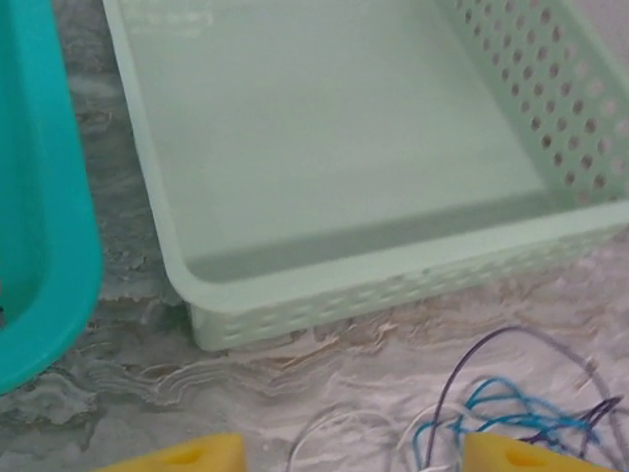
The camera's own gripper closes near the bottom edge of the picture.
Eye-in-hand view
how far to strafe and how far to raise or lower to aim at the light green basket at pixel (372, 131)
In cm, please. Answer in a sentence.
The offset is 1.3 centimeters to the right and 0.9 centimeters up.
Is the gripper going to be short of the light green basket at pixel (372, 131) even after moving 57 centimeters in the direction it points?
No.
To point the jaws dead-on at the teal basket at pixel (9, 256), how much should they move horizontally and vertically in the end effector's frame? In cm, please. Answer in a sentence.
In the gripper's frame, pointing the fingers straight at the teal basket at pixel (9, 256) calls for a shift of 15.5 centimeters to the left and 2.4 centimeters down.
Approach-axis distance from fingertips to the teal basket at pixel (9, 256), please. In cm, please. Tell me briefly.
Something like 14.1 centimeters.
